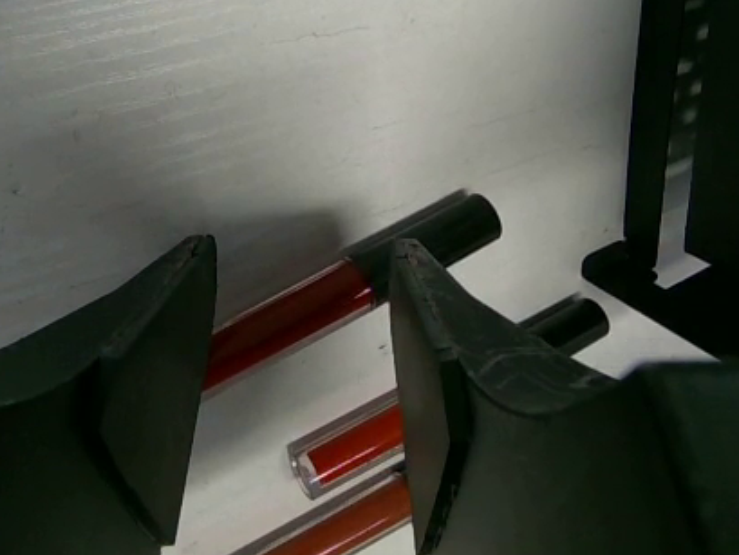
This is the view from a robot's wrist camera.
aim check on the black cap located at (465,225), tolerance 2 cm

Nope.

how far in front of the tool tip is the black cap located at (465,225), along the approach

2.2 cm.

